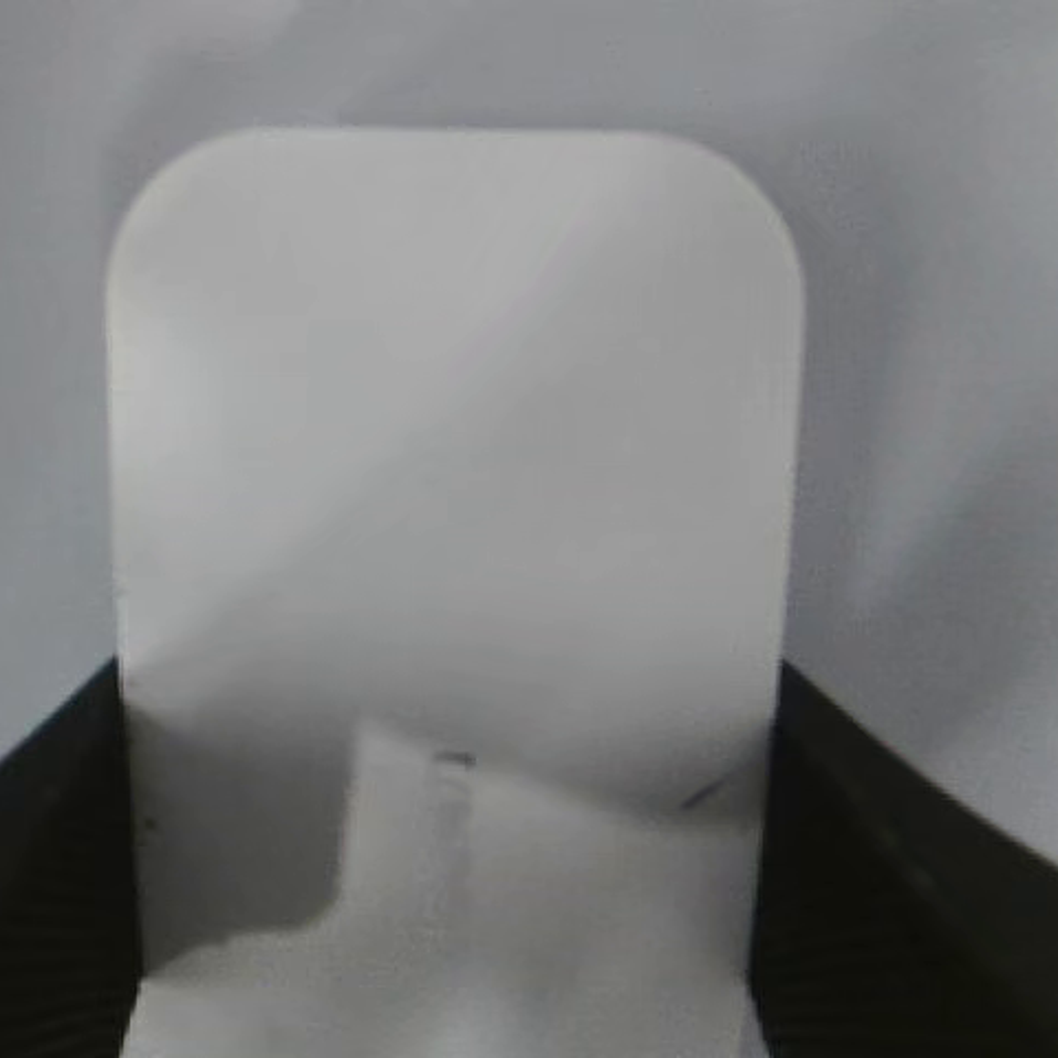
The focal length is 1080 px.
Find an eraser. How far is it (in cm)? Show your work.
Location: (448, 508)
Edges: (117, 594), (785, 594)
Apparent size = 785 - 117 = 668 px
Real size ~ 5.9 cm
Depth = focal length * real size / apparent size = 1080 * 5.9 / 668 = 9.5 cm
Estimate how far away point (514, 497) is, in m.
0.094
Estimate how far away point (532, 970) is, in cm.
10.3
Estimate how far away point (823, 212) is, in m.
0.118
